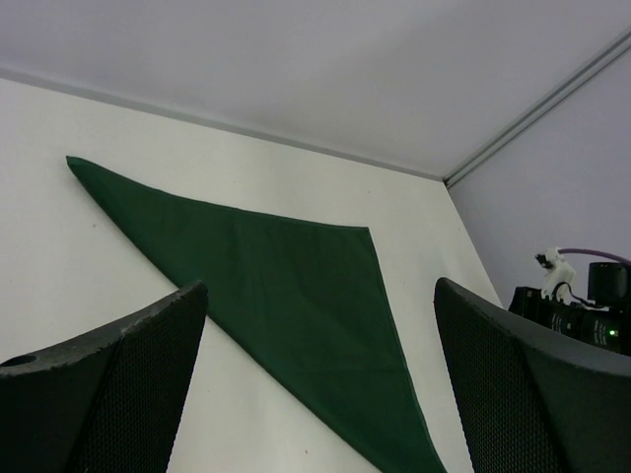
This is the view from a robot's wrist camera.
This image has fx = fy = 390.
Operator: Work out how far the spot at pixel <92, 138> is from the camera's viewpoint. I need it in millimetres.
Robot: 507mm
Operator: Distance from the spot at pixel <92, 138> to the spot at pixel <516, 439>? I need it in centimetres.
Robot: 57.4cm
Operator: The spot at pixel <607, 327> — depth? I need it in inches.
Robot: 19.5in
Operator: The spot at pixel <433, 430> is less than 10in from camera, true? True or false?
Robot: False
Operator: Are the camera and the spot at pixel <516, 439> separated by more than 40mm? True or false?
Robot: True
